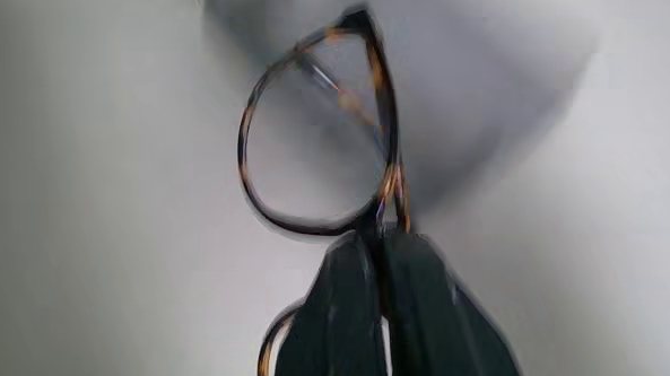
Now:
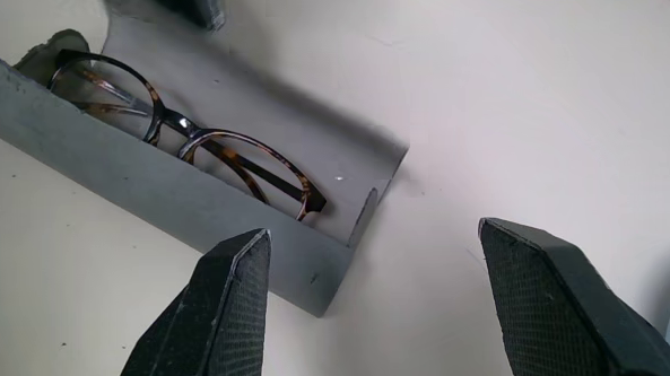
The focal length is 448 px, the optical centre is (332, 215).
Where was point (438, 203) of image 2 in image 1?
[537, 190]
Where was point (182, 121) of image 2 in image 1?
moved
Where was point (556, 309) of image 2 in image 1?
on the gripper
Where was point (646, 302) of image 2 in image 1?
out of view
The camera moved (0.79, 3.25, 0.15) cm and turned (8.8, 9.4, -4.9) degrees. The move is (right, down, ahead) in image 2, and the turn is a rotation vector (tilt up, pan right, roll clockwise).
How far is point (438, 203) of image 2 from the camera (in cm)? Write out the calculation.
Match in image 1: (537, 190)
Lens distortion: small
With the camera's turn undone = (537, 190) rotated by (-8.8, -9.4, 4.9) degrees = (453, 272)
Shift in y = 272 - 203 = 69 px
Pixels from centre = 272 - 215 = 57 px
Depth = (focal length * move down - pixels from centre * move ahead) / shift = (448 * 3.25 - 57 * 0.15) / 69 = (1456 - 8.55) / 69 = 1447.45 / 69 = 21.0 cm
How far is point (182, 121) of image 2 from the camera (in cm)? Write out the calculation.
Match in image 1: it moved, so can't triangulate
Estimated depth: about 19.6 cm
